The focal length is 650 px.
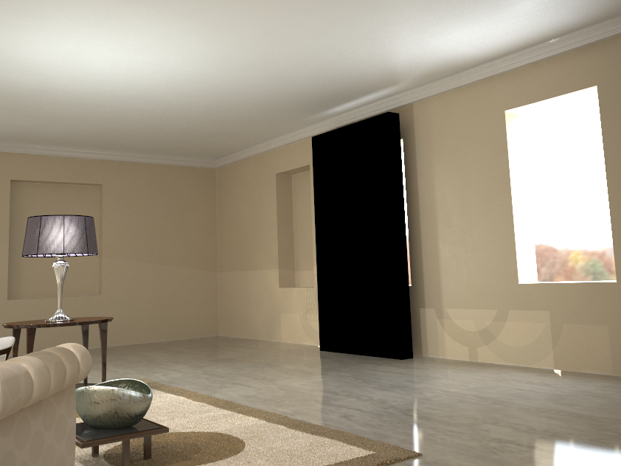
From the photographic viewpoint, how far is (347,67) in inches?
201

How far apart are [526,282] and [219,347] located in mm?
3595

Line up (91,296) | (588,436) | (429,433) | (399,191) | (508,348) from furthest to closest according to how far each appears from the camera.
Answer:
(91,296)
(399,191)
(508,348)
(429,433)
(588,436)

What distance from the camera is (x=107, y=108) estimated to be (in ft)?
20.1

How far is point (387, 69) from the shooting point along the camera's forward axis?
5204 mm

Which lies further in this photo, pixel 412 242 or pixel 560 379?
pixel 412 242

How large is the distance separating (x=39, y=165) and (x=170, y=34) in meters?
4.00

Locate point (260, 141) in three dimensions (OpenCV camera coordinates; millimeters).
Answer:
(-599, -1107, 7825)

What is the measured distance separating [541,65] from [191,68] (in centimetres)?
266

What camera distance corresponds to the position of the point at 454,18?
4157mm

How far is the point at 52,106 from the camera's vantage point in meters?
6.00

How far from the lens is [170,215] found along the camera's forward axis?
8501mm

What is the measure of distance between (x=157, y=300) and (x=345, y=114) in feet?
11.6

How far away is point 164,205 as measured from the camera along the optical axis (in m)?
8.46

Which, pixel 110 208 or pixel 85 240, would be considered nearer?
pixel 85 240

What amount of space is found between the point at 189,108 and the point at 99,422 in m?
4.05

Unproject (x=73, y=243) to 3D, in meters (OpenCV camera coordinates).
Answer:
(-1.53, 0.07, 4.28)

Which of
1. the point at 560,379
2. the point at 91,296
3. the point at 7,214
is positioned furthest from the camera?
the point at 91,296

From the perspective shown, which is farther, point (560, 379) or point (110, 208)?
point (110, 208)

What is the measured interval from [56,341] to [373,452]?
582cm

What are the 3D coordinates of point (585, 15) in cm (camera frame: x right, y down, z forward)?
(182, -144, 418)

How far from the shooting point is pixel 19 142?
24.5 feet

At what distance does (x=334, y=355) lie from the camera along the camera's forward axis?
612 centimetres
